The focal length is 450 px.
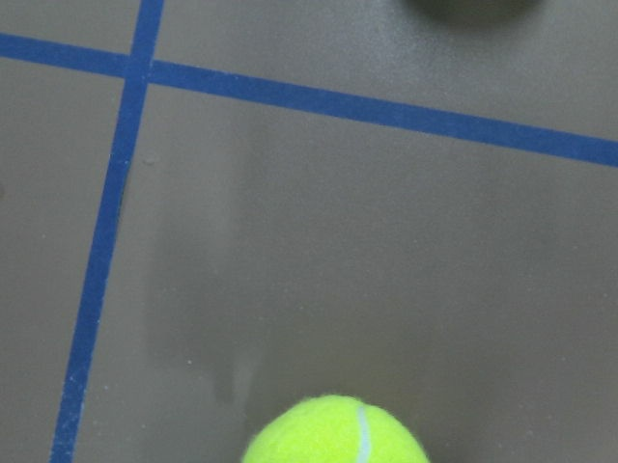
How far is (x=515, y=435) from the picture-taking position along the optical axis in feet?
0.59

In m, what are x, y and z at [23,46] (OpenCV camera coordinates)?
(-0.124, -0.080, 0.192)

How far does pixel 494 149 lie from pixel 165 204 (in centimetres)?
13.8

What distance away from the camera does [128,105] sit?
18.9 cm

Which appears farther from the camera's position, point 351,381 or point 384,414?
point 351,381

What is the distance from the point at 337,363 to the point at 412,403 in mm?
35

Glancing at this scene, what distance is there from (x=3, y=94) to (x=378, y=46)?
0.533ft

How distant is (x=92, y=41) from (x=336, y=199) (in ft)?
0.41

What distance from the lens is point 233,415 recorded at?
0.19 metres

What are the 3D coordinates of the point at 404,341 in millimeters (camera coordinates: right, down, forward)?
(39, 46, 184)

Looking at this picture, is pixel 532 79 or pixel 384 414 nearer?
pixel 384 414

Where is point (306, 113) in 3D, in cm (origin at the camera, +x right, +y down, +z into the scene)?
(-0.1, -4.9, 18.5)

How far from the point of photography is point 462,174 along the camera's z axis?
0.597ft

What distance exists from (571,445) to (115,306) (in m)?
0.20

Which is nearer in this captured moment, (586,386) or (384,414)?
(384,414)

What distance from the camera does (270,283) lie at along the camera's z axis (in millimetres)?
186

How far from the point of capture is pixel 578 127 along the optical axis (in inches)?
7.05

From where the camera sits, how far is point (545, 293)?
7.11 inches

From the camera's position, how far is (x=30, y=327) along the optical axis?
193 millimetres

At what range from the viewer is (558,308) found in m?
0.18
